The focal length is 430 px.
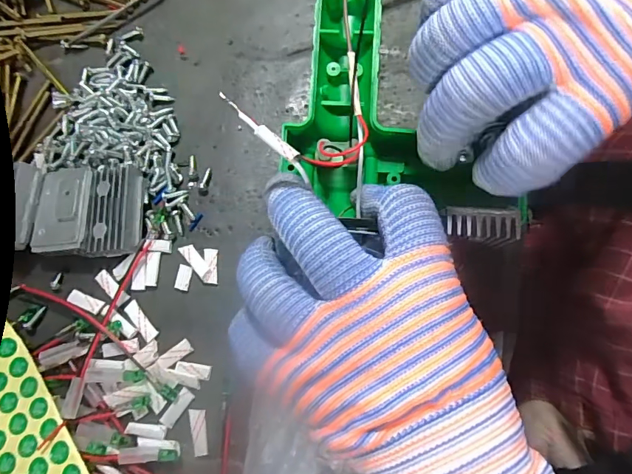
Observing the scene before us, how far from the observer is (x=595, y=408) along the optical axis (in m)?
0.28

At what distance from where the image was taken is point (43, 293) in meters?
0.23

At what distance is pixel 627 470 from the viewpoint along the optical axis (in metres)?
0.26

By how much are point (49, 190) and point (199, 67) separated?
0.11m

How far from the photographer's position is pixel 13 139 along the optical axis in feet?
0.83

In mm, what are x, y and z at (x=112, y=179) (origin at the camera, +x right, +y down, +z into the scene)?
(-109, -31, 229)

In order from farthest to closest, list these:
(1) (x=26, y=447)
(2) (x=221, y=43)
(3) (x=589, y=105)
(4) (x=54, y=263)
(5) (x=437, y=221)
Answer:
(2) (x=221, y=43) > (4) (x=54, y=263) > (1) (x=26, y=447) > (5) (x=437, y=221) > (3) (x=589, y=105)

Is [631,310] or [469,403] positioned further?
[631,310]

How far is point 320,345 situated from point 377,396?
0.03m

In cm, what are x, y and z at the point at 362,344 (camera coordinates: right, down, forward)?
(1.7, 3.8, 15.1)

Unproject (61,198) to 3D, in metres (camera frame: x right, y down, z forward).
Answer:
(-0.132, -0.020, 0.222)

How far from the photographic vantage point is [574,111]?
0.14 meters

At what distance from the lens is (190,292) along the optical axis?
8.82 inches

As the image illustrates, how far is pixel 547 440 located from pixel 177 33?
38.1cm

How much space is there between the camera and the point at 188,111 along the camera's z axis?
0.827 ft

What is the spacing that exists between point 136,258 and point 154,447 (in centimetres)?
9.4

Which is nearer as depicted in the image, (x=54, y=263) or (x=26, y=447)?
(x=26, y=447)

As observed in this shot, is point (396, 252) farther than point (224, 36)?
No

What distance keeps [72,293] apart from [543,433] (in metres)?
0.33

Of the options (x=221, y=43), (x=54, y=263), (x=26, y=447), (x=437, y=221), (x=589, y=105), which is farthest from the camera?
(x=221, y=43)

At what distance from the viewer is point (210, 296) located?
0.22 meters

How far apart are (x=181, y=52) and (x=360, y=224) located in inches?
6.66

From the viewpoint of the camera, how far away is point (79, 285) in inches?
9.07
